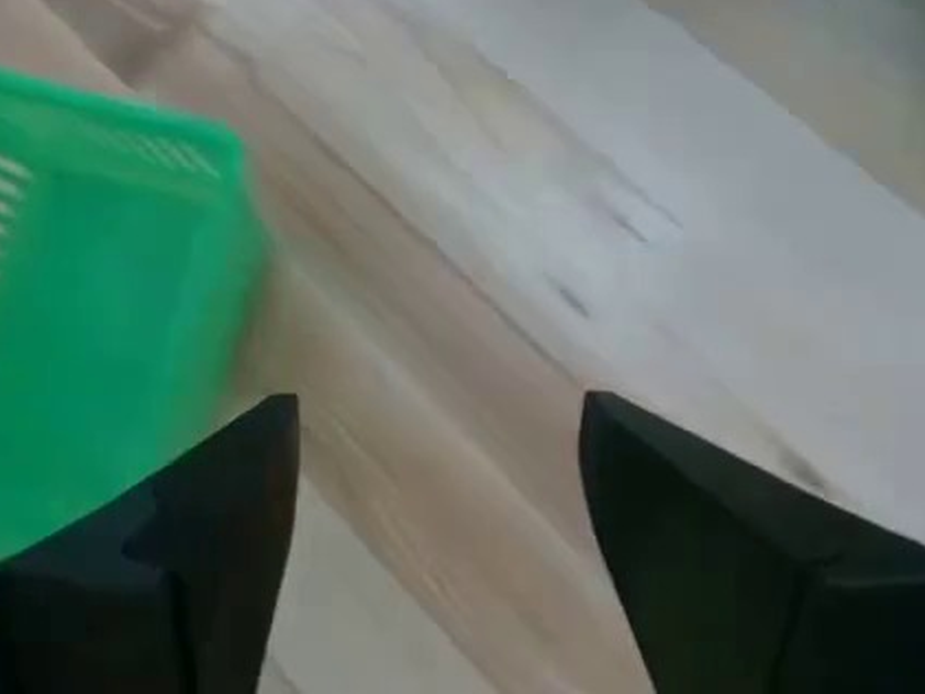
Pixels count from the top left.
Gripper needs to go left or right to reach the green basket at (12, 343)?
Left for the green basket at (12, 343).
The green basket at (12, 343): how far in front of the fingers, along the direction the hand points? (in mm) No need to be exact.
127 millimetres more.
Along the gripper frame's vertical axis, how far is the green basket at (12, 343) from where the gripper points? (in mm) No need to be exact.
Shift 43 millimetres down.
